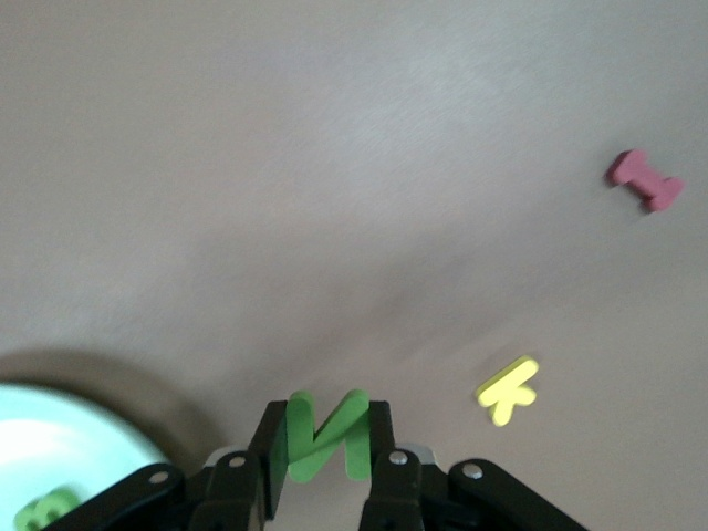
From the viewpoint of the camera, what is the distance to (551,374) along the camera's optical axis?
228mm

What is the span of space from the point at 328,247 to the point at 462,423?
0.394 feet

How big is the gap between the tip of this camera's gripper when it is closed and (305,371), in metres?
0.065

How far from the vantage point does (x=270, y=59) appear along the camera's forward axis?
20.3 centimetres

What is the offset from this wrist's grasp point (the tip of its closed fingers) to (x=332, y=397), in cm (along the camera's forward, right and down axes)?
(6.5, -0.2, 1.0)

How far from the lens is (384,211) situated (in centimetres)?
21.4

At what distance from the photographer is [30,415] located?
221 millimetres

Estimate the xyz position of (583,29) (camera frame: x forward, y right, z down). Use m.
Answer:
(0.202, 0.108, -0.114)

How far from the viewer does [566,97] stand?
207 millimetres

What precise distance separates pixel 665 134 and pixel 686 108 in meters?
0.015

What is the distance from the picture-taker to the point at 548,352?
0.226 metres

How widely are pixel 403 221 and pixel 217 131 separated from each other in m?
0.101

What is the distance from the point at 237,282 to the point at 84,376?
98 mm

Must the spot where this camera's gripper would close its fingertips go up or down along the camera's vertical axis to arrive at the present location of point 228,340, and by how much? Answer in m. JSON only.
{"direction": "up", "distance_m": 0.022}

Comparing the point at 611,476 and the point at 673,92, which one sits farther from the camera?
the point at 611,476

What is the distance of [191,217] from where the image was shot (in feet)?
0.703

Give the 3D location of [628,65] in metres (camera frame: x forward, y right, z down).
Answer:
(0.205, 0.132, -0.097)

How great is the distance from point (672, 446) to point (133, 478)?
0.880 ft

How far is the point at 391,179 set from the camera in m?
0.212

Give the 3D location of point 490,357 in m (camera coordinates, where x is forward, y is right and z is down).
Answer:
(0.226, 0.071, 0.048)

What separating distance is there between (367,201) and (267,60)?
8.3cm

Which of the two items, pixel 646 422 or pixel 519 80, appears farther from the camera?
pixel 646 422

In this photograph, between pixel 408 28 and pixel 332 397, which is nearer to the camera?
pixel 408 28

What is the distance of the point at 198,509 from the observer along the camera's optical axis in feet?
0.296

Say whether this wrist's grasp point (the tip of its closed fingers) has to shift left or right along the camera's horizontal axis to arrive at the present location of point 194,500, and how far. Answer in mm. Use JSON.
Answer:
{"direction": "left", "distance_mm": 30}
